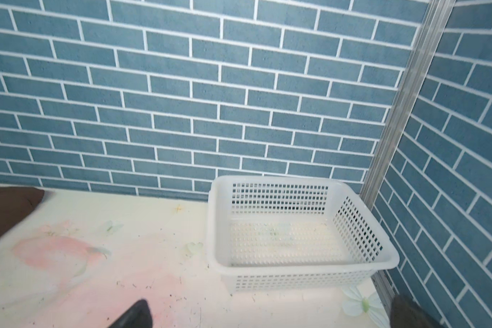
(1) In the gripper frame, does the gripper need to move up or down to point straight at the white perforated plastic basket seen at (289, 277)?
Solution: down
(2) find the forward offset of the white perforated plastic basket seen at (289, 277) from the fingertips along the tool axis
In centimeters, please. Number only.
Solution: 23.6
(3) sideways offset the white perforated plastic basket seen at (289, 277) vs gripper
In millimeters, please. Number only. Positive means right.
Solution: +42
